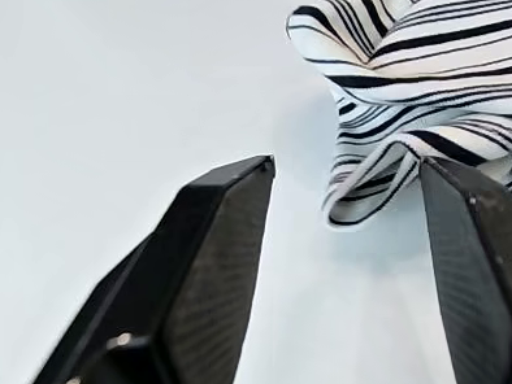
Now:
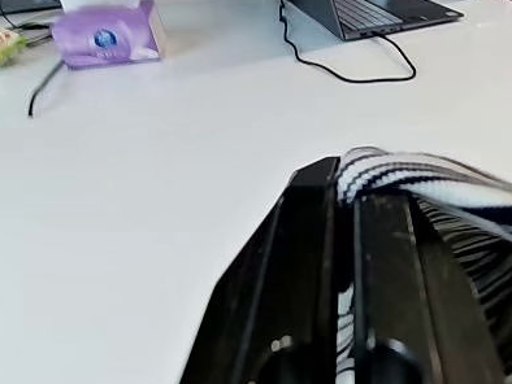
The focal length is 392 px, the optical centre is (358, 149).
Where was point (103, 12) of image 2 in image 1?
out of view
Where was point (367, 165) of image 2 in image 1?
moved
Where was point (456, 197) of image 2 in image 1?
moved
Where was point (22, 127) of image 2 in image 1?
out of view
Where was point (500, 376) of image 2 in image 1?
on the gripper
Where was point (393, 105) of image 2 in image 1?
out of view
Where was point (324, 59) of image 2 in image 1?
out of view
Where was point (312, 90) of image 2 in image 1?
out of view
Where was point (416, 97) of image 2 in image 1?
out of view
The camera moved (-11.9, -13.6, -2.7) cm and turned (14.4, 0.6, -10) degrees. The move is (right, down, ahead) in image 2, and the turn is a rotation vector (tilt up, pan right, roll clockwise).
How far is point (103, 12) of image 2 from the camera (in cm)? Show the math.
In image 1: out of view, so can't triangulate
Depth ≈ 53.8 cm
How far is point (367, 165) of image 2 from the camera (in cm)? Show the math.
In image 1: it moved, so can't triangulate
Depth ≈ 7.8 cm
